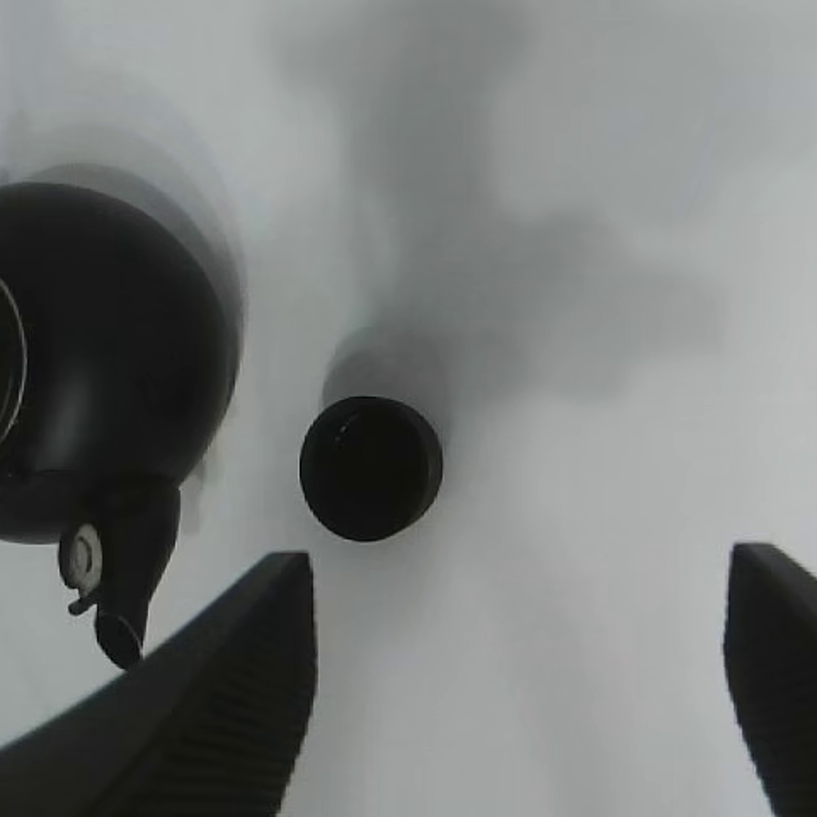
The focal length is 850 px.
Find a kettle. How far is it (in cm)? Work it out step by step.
Location: (96, 336)
Opposite edges: (96, 193), (96, 635)
Apparent size = 635 - 193 = 442 px
True size ≈ 15.0 cm
Distance from the camera = focal length * true size / apparent size = 850 * 15.0 / 442 = 28.8 cm
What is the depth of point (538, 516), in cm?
30.5
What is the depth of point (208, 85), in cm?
35.0
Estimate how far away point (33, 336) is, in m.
0.257
